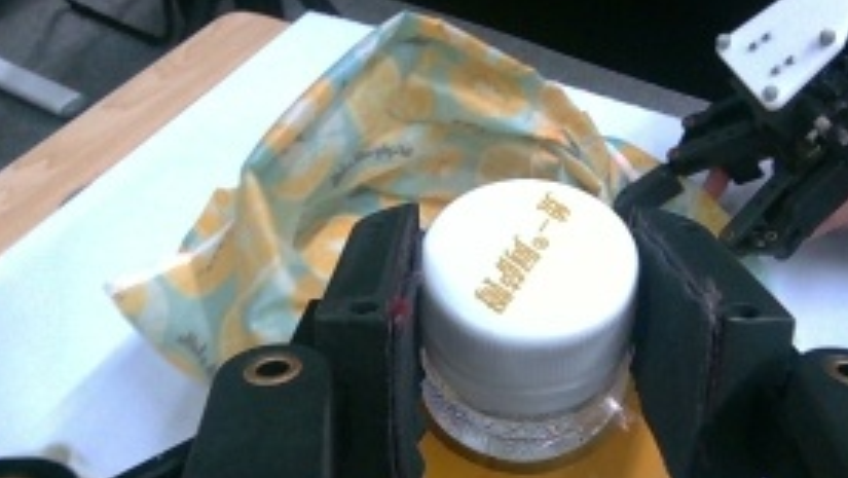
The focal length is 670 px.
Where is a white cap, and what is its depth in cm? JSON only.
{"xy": [528, 248], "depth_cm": 9.5}
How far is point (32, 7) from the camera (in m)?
1.74
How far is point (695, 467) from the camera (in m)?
0.08
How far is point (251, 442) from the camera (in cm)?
6.2
